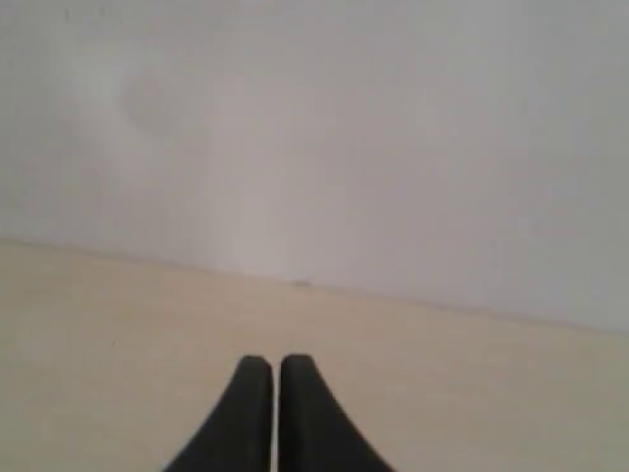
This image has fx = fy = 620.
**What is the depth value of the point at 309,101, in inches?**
22 in

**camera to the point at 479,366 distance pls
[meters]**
0.52 m

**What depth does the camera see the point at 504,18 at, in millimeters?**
490 mm

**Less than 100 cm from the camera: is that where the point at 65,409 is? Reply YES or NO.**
YES

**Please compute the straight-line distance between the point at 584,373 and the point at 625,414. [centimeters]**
5 cm

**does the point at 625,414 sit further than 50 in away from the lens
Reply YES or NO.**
NO

